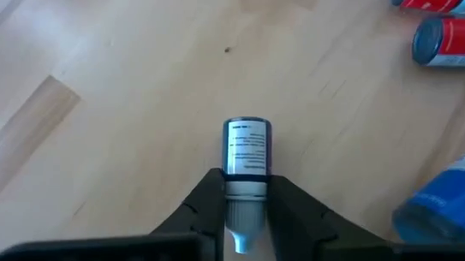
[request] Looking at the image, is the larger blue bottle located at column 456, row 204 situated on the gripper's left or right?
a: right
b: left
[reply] a
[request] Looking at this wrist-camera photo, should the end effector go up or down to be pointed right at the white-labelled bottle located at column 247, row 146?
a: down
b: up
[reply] b
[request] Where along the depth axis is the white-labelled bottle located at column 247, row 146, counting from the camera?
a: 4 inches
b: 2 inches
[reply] a
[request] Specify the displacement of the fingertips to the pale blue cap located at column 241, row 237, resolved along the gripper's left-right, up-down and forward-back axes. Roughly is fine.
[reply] 0 inches left, then 0 inches down, then 1 inch back
